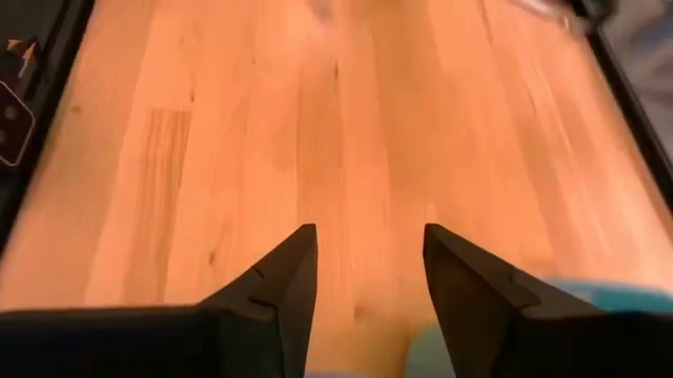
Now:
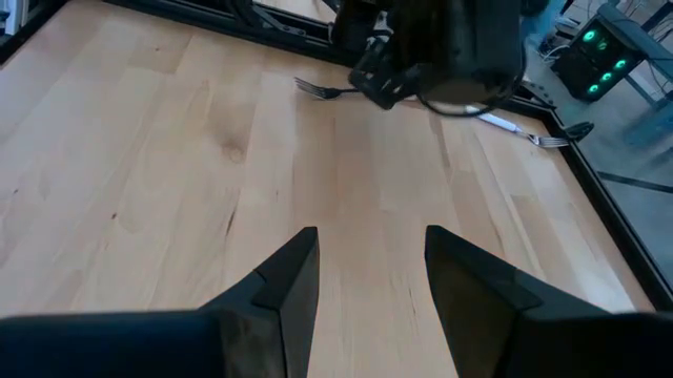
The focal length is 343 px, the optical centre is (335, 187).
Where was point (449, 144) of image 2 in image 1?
[491, 23]
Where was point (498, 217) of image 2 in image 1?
[531, 84]
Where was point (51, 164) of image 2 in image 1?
[193, 26]
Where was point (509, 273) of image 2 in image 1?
on the gripper
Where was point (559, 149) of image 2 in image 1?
[584, 31]
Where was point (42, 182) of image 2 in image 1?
[192, 40]
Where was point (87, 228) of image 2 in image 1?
[237, 75]
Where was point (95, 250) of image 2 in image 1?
[247, 90]
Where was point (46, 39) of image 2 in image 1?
out of view
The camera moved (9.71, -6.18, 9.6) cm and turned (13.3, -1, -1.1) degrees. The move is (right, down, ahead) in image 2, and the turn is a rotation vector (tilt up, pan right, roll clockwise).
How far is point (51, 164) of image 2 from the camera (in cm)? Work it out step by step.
Match in image 1: (193, 26)
Lens distortion: small
Corrected for the turn = (193, 26) rotated by (-13.3, 1, 1.1) degrees = (213, 113)
Shift in x = 213 - 51 = 162 px
Pixels from centre = 213 - 335 = -122 px
Depth = (focal length × move right - pixels from centre × move ahead) / shift = (343 × 9.71 - (-122) × 9.6) / 162 = (3330.53 - (-1171.2)) / 162 = 4501.73 / 162 = 27.8 cm
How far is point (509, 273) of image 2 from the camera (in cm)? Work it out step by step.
Match in image 1: it moves with the camera, so can't triangulate
Depth ≈ 7.3 cm
